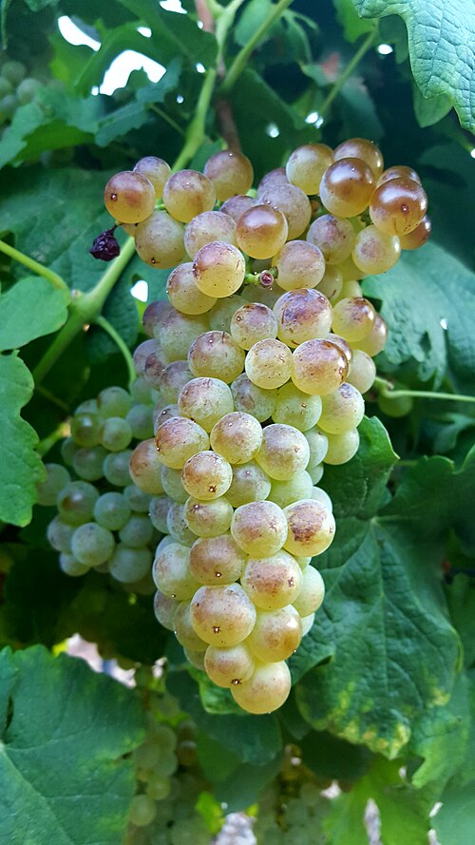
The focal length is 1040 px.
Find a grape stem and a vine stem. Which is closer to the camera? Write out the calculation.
Grape stem: pixel (119, 345), depth ≈ 29.7 cm
Vine stem: pixel (348, 72), depth ≈ 32.9 cm
Comparison: 29.7 < 32.9
Closer: grape stem
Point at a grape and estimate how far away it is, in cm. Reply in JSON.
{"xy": [222, 614], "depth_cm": 21.4}
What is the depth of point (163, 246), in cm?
24.2
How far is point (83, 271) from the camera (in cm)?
30.2
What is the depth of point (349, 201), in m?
0.236
